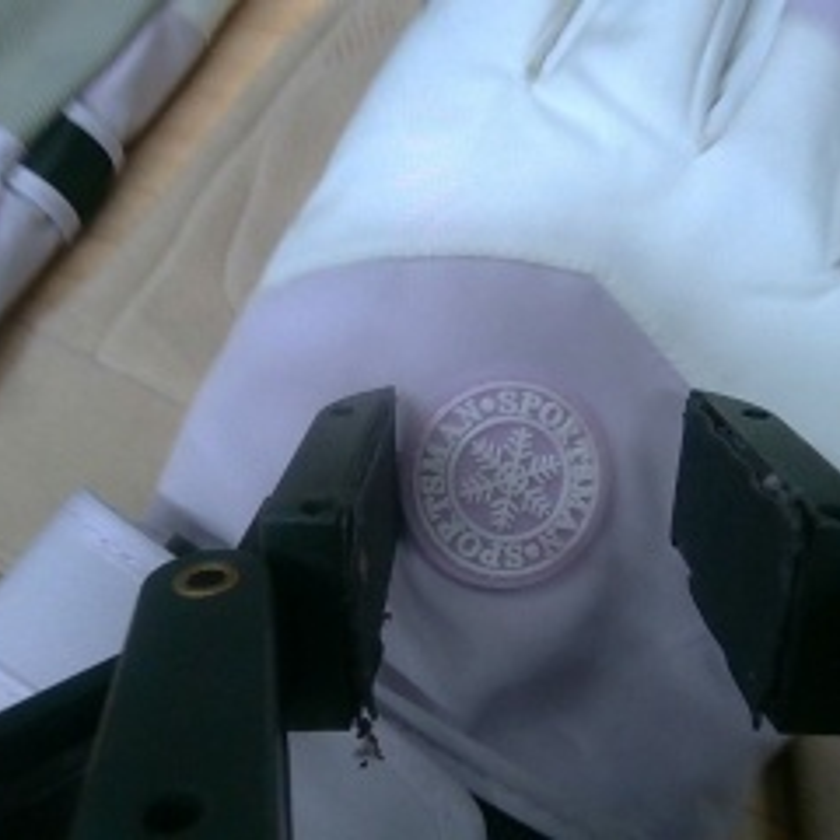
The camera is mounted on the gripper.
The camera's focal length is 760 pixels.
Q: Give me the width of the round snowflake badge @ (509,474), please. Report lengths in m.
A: ~0.024 meters
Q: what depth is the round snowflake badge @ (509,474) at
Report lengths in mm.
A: ~99 millimeters
